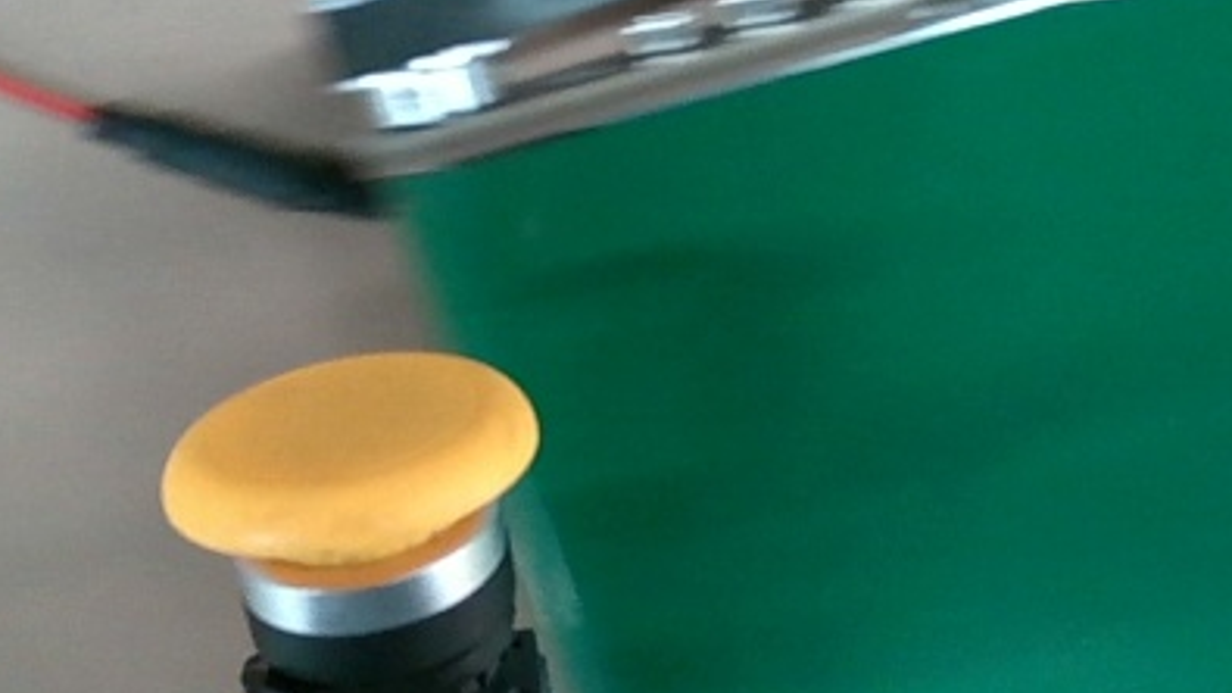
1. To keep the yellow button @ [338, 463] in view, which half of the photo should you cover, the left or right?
right
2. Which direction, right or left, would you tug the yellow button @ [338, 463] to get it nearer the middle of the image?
right
